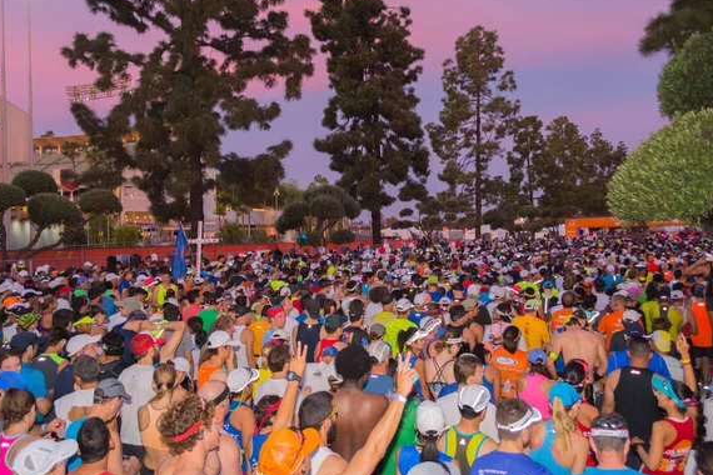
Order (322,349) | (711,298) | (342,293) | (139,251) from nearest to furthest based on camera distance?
(322,349) → (711,298) → (342,293) → (139,251)

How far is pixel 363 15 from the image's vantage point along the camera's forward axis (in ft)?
133

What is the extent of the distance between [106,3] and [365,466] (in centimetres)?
2827

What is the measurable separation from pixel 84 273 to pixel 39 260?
778cm

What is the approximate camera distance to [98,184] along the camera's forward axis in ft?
92.1

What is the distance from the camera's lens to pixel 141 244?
103 ft

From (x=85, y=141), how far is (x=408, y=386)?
240ft

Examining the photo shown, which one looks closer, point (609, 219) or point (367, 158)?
point (367, 158)

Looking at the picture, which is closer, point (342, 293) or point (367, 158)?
point (342, 293)

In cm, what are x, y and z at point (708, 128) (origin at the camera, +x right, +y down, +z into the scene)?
(457, -142, 822)

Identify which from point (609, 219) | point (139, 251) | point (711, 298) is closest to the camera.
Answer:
point (711, 298)

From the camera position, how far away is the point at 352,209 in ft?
118

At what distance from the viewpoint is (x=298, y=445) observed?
10.2 feet

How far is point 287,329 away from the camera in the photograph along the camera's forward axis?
8.41 metres

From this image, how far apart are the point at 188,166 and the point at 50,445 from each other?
24675 mm

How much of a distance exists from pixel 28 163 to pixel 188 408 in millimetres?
34619

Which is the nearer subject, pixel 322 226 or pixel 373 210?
pixel 322 226

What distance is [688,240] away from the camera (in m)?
33.7

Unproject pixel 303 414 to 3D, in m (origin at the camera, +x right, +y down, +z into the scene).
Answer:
(-0.32, 1.06, 3.79)

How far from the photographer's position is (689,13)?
483 inches

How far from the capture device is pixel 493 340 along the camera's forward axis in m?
6.66

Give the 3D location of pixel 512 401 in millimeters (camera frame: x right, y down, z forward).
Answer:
(920, 971, 3733)

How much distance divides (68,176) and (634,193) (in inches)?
1754
